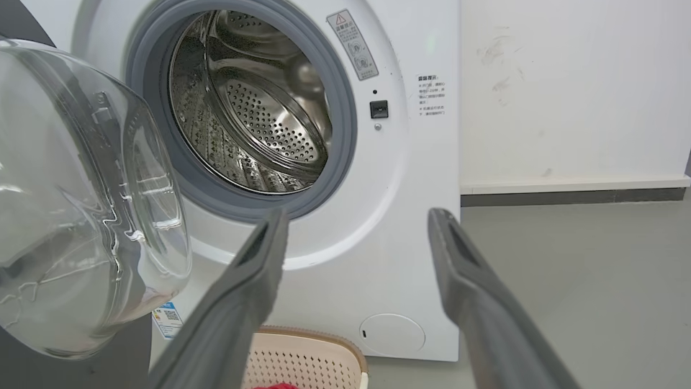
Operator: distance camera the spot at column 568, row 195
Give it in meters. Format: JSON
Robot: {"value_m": 1.041}
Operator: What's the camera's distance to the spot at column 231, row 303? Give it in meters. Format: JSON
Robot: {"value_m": 0.080}
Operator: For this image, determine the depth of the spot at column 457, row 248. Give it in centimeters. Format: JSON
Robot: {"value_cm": 9.4}
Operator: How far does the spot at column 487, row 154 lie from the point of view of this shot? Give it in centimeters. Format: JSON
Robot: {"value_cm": 103.6}
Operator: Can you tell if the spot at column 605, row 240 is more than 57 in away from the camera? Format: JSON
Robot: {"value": false}
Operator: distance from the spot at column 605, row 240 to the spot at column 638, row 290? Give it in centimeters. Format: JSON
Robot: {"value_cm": 18.7}
